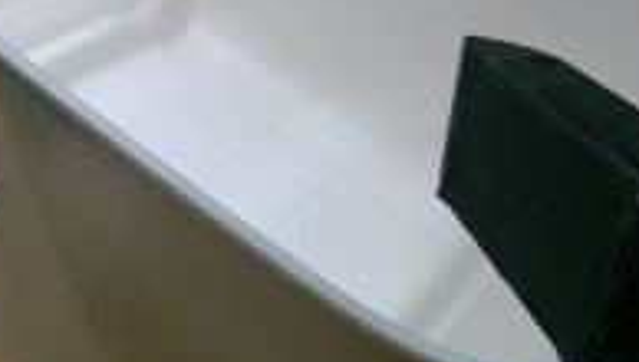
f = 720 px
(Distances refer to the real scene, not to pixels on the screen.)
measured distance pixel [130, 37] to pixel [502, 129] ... 22.5 centimetres.
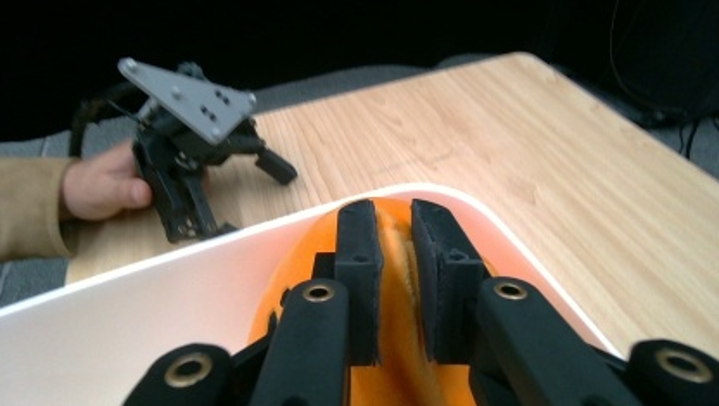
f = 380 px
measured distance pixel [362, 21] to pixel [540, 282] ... 131.9 centimetres.
